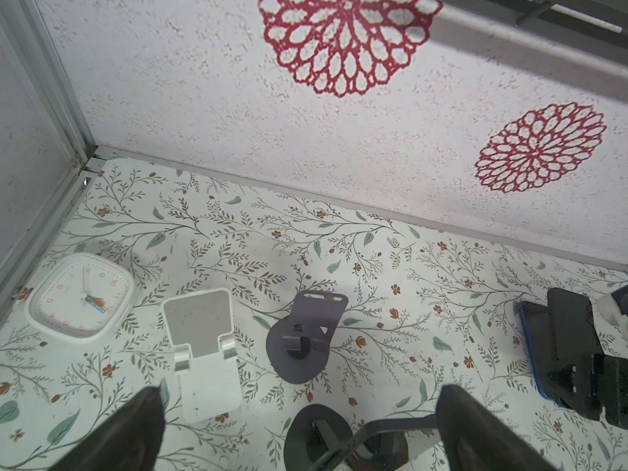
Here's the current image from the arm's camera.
forward distance from the gripper tips along the tool axis to the white clock located at <77, 306> (cm) ... 19.7
the white clock located at <77, 306> horizontal side vs hand ... left
distance, fingertips to the grey stand located at <310, 331> (cm) ... 24.7
